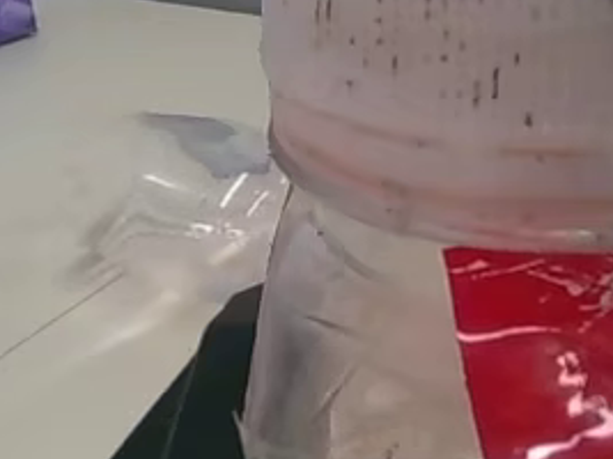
Which is nearer in depth, the surface at column 382, row 81 or the surface at column 196, row 310? surface at column 382, row 81
Distance of the surface at column 242, row 333 from the lens in millimeters? 75
Checking: how far is the surface at column 242, row 333 from the surface at column 58, row 223 in millimeters? 343
So how far away from us is the surface at column 58, row 223 in this picture in millimeters? 404
distance from camera to the surface at column 166, row 414 in millimeters? 73
which one is more distant the surface at column 354, row 63 or the surface at column 255, row 200 surface at column 255, row 200
Estimate how far the surface at column 255, row 200 lies from the surface at column 166, row 414 in the physical scene. Give it in millimeters. 323
